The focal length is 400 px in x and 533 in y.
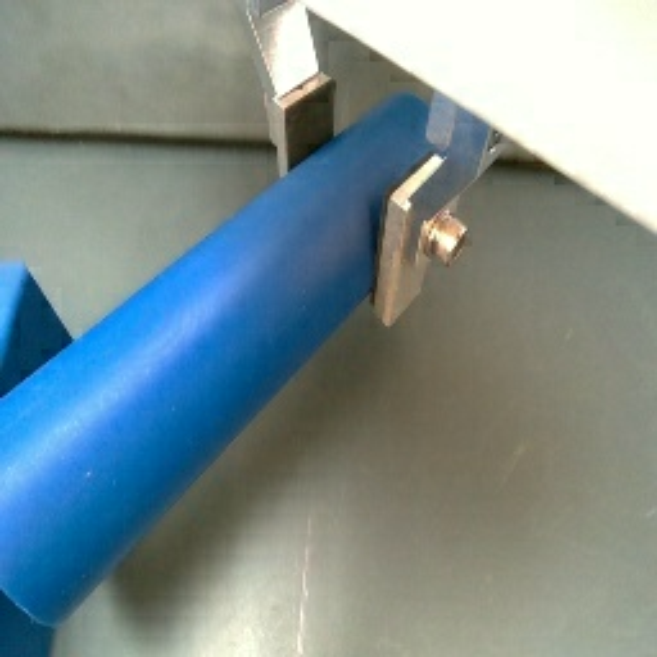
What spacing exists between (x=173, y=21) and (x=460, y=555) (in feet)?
0.818

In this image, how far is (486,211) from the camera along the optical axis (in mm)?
212

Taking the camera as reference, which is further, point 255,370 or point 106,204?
point 106,204

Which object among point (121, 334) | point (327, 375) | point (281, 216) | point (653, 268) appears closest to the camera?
point (121, 334)

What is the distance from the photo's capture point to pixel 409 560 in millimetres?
131

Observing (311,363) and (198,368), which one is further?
(311,363)

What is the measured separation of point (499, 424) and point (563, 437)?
0.078 ft

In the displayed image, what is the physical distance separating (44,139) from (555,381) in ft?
0.997

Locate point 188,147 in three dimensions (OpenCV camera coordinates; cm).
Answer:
(-8.1, -8.4, 24.4)

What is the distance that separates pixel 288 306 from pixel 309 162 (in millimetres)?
46

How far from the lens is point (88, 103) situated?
241 millimetres

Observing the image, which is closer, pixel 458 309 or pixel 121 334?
pixel 121 334

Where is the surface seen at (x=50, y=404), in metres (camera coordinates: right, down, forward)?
(-0.066, 0.013, 0.097)

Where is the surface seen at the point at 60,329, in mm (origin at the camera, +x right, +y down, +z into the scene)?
(-95, 0, 146)

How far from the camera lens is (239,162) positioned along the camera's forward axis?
9.29 inches

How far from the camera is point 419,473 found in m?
0.145

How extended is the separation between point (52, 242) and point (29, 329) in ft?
0.318

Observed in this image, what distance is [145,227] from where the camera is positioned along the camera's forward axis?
0.211 meters

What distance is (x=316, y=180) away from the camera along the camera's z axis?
0.137 meters

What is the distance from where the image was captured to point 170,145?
0.246 meters

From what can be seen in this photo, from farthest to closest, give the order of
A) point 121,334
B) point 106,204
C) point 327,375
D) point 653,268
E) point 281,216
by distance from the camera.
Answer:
point 106,204
point 653,268
point 327,375
point 281,216
point 121,334

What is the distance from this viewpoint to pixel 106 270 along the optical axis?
7.72 inches

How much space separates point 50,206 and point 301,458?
0.599ft
